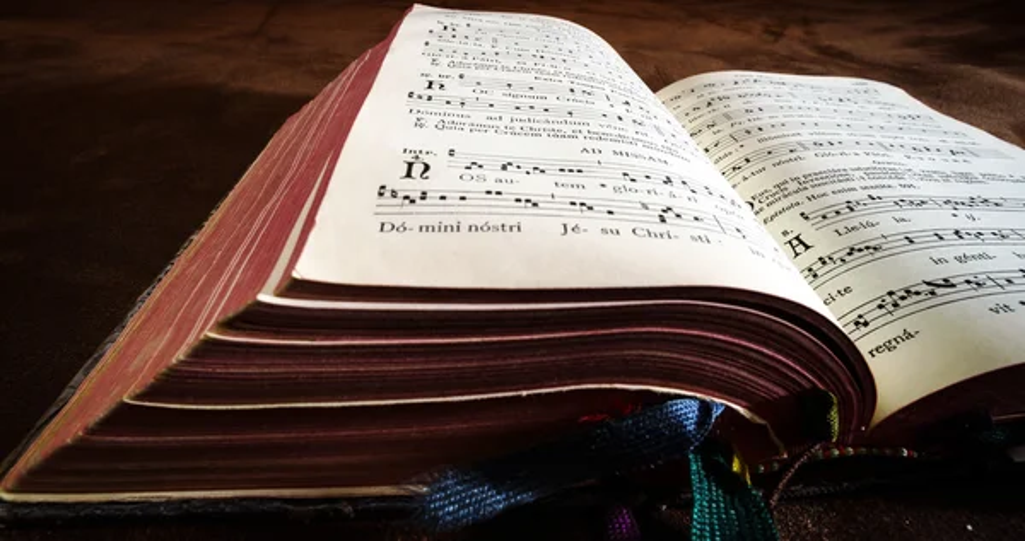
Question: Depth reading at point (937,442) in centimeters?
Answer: 17.4 cm.

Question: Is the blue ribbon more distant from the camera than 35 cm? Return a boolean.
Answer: False

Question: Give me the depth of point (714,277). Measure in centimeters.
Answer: 14.9 cm.

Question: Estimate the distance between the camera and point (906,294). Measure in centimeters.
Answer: 19.0 cm.

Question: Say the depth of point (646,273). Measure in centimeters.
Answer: 14.7 cm.

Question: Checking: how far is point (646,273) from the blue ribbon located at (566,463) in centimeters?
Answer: 3.9 cm.

